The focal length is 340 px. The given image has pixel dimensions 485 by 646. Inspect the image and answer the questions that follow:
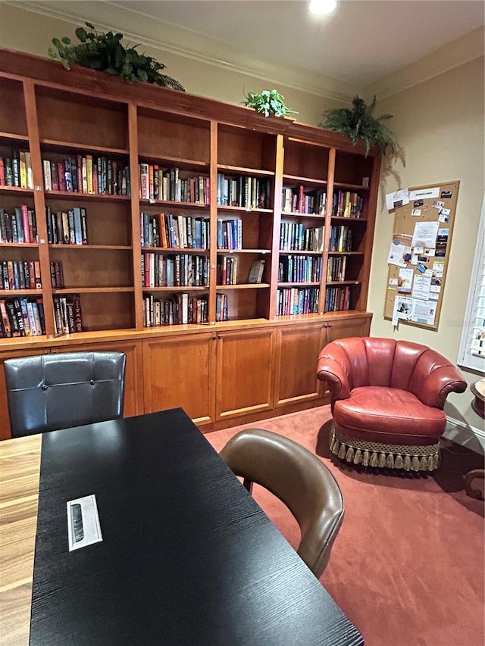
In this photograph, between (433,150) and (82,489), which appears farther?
(433,150)

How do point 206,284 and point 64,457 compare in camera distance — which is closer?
point 64,457

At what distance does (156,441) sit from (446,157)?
116 inches

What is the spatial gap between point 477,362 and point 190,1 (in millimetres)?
3129

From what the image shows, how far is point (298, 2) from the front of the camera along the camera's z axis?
2.12m

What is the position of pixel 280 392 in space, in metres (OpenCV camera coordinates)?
(0.33, 0.62, 3.06)

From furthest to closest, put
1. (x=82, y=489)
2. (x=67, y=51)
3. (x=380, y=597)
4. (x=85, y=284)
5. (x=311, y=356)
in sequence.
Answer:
(x=311, y=356) > (x=85, y=284) > (x=67, y=51) > (x=380, y=597) > (x=82, y=489)

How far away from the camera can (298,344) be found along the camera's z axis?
305 centimetres

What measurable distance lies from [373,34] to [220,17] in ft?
3.57

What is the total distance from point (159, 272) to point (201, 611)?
7.14ft

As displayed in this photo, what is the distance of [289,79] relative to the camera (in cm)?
296

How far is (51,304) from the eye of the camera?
7.21ft

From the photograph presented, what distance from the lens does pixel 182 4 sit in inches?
85.7

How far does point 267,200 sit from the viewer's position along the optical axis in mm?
2871

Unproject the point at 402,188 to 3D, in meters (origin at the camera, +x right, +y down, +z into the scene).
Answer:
(1.42, -1.19, 3.04)

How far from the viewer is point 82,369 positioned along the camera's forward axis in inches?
60.5

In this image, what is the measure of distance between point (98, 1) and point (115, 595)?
3.06 meters

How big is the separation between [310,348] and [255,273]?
2.76ft

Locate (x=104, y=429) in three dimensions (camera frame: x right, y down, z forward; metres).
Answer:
(-0.52, 0.40, 1.28)

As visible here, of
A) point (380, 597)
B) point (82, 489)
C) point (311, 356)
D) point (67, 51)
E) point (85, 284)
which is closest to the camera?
point (82, 489)

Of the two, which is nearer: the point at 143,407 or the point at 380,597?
the point at 380,597

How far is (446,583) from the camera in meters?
1.55

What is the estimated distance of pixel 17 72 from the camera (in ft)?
6.17
